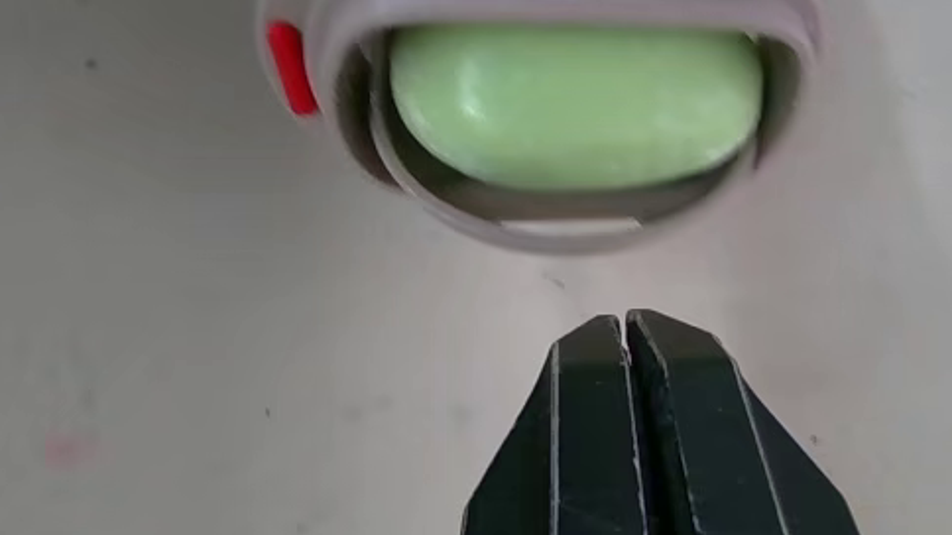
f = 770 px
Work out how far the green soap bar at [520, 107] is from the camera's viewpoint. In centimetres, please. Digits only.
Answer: 8.1
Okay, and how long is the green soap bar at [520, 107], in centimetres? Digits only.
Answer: 4.1
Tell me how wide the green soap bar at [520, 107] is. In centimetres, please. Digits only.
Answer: 1.7
